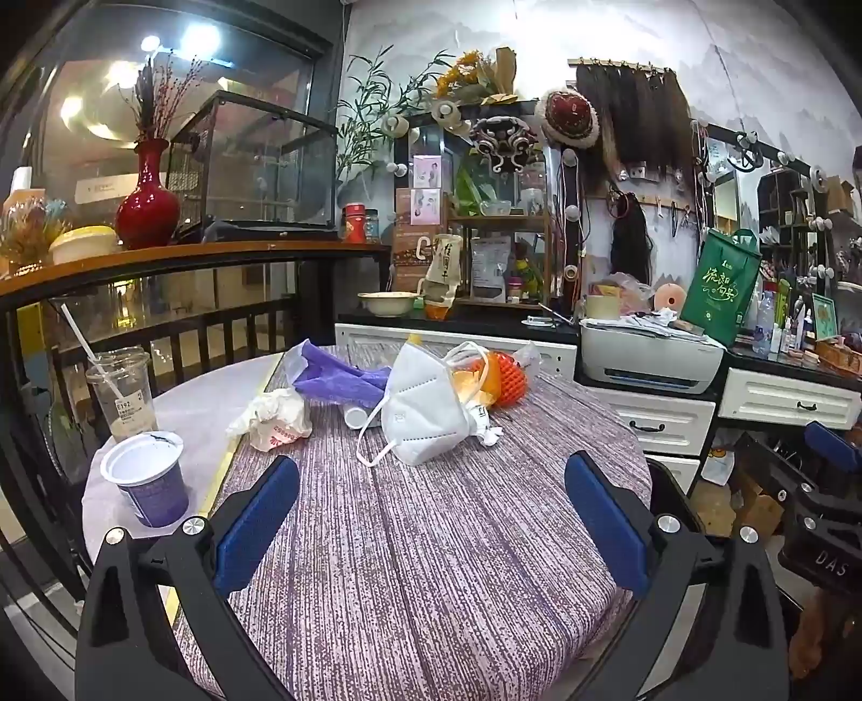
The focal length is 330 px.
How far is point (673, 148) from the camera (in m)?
0.762
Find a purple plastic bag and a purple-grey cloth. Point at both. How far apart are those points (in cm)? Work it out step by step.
Purple plastic bag: at (318, 376), depth ≈ 36.5 cm
Purple-grey cloth: at (453, 578), depth ≈ 18.9 cm
Gap across the image ≈ 19.4 cm
Depth gap = 36.5 − 18.9 = 17.6 cm
Total distance = √(gap across the image² + depth gap²) = √(19.4² + 17.6²) = 26.2 cm
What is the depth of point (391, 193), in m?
1.325
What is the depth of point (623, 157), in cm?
87.5
